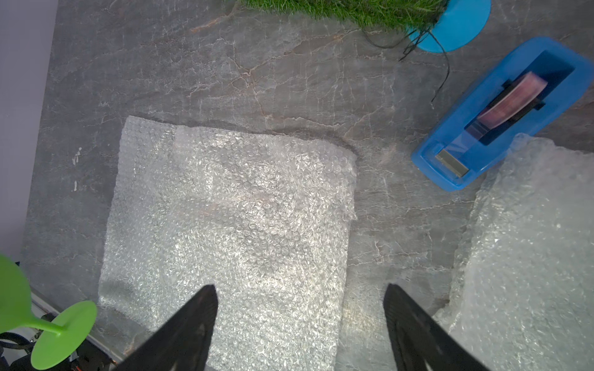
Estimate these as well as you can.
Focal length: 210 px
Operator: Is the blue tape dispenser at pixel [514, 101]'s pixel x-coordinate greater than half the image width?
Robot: yes
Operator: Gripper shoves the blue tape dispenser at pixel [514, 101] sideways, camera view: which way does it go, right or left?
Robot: right
